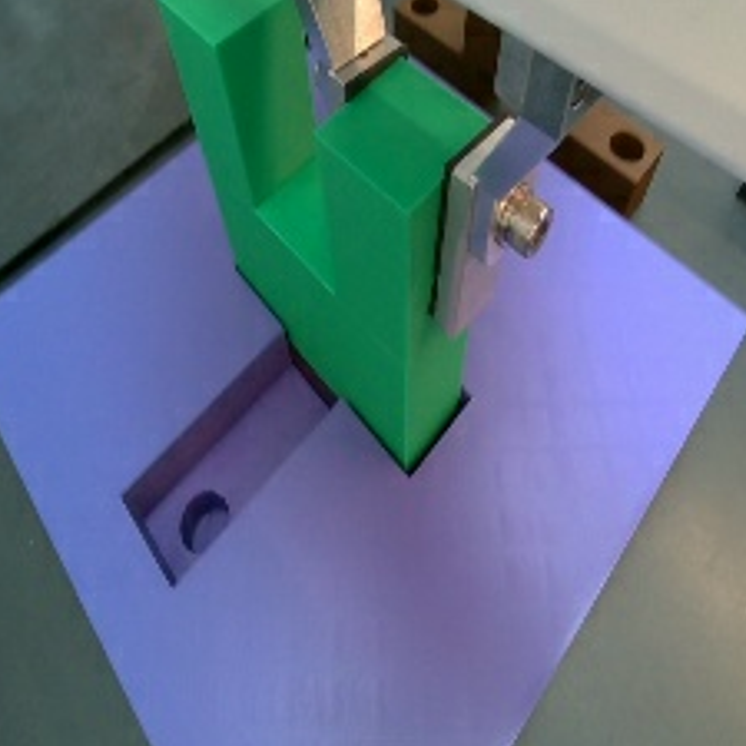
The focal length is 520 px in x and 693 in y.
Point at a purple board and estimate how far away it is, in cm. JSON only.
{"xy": [356, 615], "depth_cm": 16.2}
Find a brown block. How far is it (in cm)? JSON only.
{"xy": [608, 154], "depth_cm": 27.6}
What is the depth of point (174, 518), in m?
0.20
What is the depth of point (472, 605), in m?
0.16
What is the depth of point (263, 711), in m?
0.15
